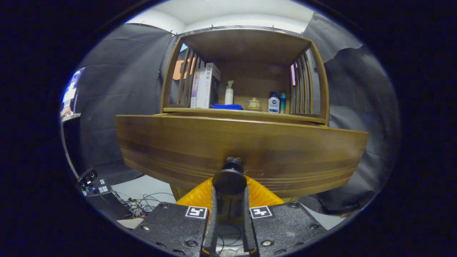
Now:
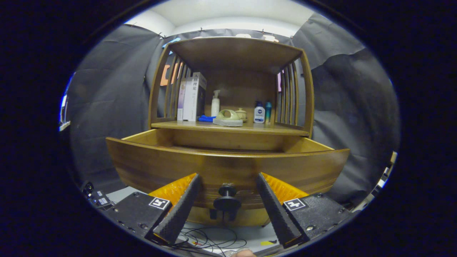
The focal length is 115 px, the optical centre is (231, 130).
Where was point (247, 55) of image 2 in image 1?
[258, 46]
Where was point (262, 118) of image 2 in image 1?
[276, 109]
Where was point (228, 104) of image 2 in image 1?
[242, 95]
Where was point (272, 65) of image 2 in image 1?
[284, 56]
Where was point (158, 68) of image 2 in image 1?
[171, 59]
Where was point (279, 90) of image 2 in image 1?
[293, 83]
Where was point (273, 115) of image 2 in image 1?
[288, 107]
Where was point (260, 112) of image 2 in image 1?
[275, 103]
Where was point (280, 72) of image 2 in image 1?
[293, 64]
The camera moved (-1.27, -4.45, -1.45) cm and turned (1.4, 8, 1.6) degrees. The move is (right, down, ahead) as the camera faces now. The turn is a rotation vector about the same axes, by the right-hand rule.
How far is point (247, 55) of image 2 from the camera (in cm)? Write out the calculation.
Same point in image 1: (258, 46)
Lens distortion: too large to triangulate
Depth by eye: about 42.7 cm
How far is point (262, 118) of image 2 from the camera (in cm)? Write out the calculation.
Same point in image 1: (276, 109)
Lens distortion: small
Without the rotation = (276, 109) rotated by (-1.4, -8, -1.6) degrees = (258, 112)
Parallax in y = 112 - 118 = -6 px, too small to triangulate
Depth by eye: about 62.3 cm
